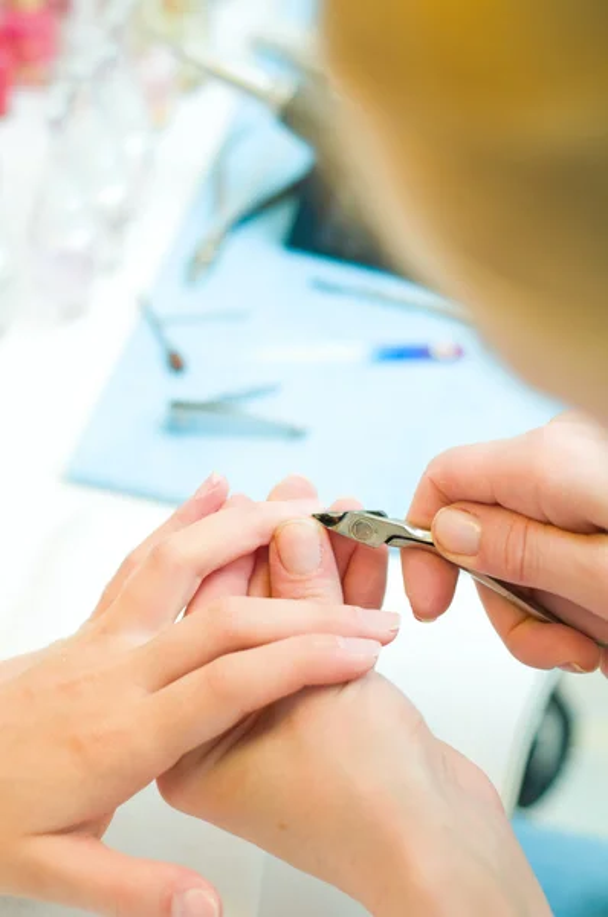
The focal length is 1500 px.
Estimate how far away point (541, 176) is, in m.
0.438
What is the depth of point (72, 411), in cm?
89.6
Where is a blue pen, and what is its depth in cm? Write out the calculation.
Location: (359, 353)
Endpoints: (255, 353), (463, 352)
Size in pixels = √((463 - 255)² + (353 - 352)²) = 208 px
Actual size ≈ 13.0 cm
Depth = focal length × actual size / size in pixels = 1500 × 13.0 / 208 = 93.8 cm
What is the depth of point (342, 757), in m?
0.634
